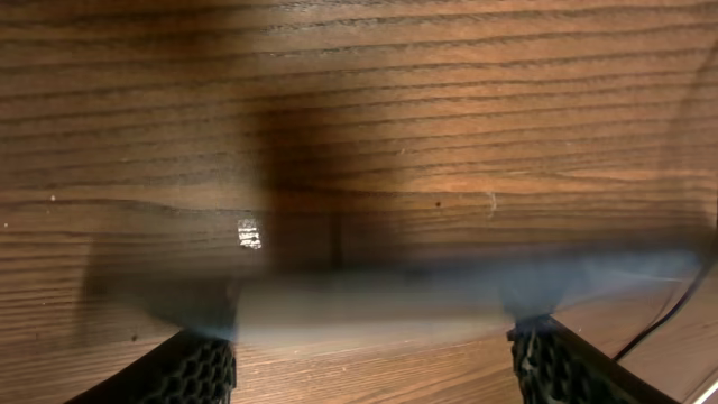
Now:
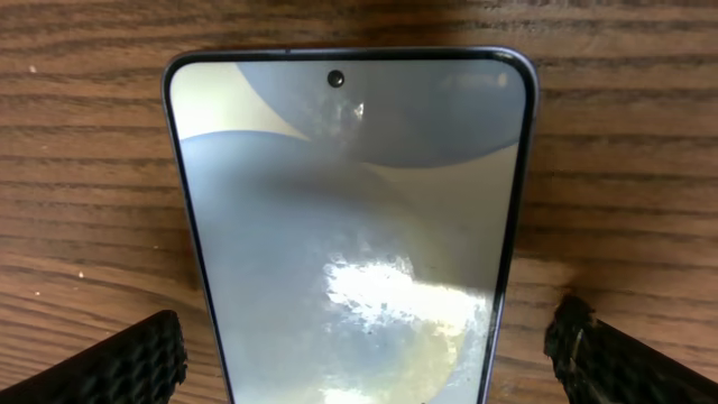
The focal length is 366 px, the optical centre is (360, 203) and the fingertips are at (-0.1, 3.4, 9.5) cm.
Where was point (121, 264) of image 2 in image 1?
[92, 181]
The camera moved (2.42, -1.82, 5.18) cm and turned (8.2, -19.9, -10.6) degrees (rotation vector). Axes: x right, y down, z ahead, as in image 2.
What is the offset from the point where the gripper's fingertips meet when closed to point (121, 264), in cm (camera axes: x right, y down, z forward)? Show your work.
Same point in image 1: (92, 181)
Lens distortion: small
With the camera's turn undone = (92, 181) rotated by (-8.2, 19.9, 10.6) degrees = (256, 203)
Shift in x = 256 - 121 = 135 px
Pixels from centre = 256 - 360 = -104 px
Depth = (focal length × move right - pixels from centre × move ahead) / shift = (366 × 2.42 - (-104) × 5.18) / 135 = (885.72 - (-538.72)) / 135 = 1424.44 / 135 = 10.6 cm
Right of the camera = (x - centre x) × depth / focal length = (121 - 360) × 10.6 / 366 = -6.9 cm
Down from the camera = (y - centre y) × depth / focal length = (264 - 203) × 10.6 / 366 = 1.8 cm
From the fingertips = (right, down, depth) - fingertips = (-6.9, 1.8, 10.6) - (-0.1, 3.4, 9.5) = (-6.8, -1.6, 1.1) cm
Is that point where the fingertips would close? no
